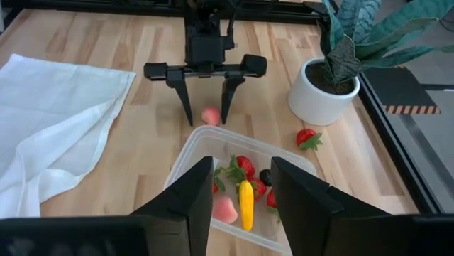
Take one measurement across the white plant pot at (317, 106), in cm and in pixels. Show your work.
Actual span ≈ 9.2 cm
Edge pixels: (295, 79), (344, 107)
Span in the image = √((344 − 295)² + (107 − 79)²) = 56 px
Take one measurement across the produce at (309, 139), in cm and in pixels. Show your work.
Actual span ≈ 3.7 cm
Edge pixels: (296, 138), (320, 140)
Span in the image = √((320 − 296)² + (140 − 138)²) = 24 px
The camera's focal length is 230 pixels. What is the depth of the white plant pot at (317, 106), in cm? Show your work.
Distance from the camera = focal length × actual span ÷ span in the image = 230 × 9.2 ÷ 56 = 37.8 cm
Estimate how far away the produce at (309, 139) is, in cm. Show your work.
Distance from the camera = focal length × actual span ÷ span in the image = 230 × 3.7 ÷ 24 = 35.5 cm
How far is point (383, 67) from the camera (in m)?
0.297
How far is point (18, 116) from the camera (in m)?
0.357
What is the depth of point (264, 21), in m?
0.594
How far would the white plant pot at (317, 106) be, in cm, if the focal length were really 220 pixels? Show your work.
Distance from the camera = focal length × actual span ÷ span in the image = 220 × 9.2 ÷ 56 = 36.1 cm
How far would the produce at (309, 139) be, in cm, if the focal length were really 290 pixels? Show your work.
Distance from the camera = focal length × actual span ÷ span in the image = 290 × 3.7 ÷ 24 = 44.7 cm
